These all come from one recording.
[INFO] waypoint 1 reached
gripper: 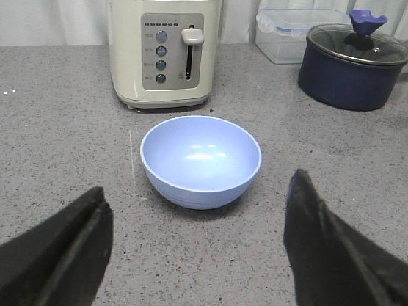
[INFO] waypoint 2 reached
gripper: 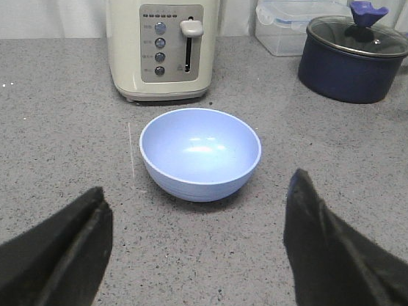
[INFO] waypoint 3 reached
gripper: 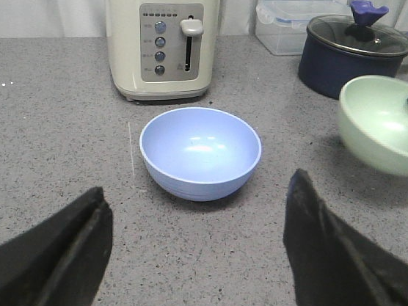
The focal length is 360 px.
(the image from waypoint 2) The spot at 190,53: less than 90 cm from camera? Yes.
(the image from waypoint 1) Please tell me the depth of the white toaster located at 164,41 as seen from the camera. 47.1 cm.
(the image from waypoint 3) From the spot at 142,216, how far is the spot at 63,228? 30.5 cm.
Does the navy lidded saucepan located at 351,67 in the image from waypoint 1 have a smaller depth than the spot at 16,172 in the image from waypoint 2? No.
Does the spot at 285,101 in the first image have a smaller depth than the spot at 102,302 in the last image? No.
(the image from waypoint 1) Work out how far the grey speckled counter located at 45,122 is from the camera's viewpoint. 50.7 cm.
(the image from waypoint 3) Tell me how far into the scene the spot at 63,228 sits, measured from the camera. 8.4 cm.
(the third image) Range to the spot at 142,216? 38.3 cm.
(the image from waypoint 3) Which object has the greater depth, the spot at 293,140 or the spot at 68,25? The spot at 68,25.
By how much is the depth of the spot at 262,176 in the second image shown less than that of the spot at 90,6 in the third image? 23.5 cm.
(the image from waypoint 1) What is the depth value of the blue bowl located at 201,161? 45.4 cm.
